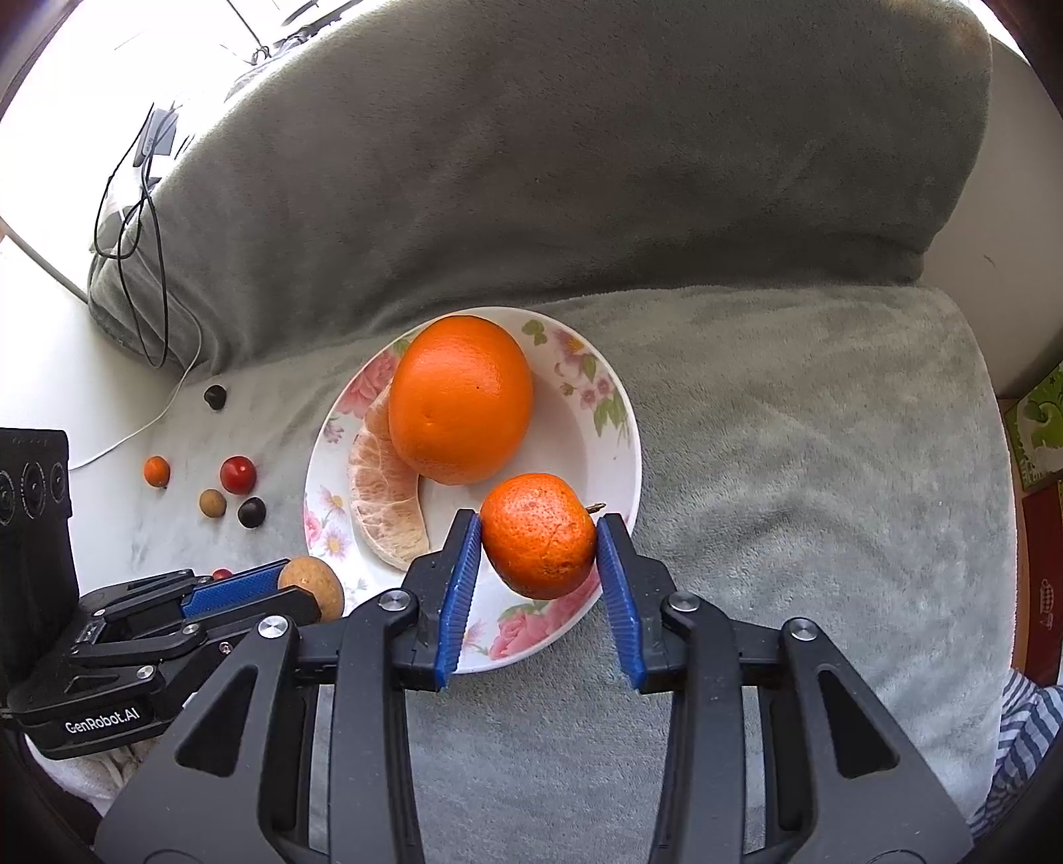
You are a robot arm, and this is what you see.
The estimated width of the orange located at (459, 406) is 6.2 centimeters.
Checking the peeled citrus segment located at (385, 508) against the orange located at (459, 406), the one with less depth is the orange.
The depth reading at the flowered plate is 18.1 centimeters.
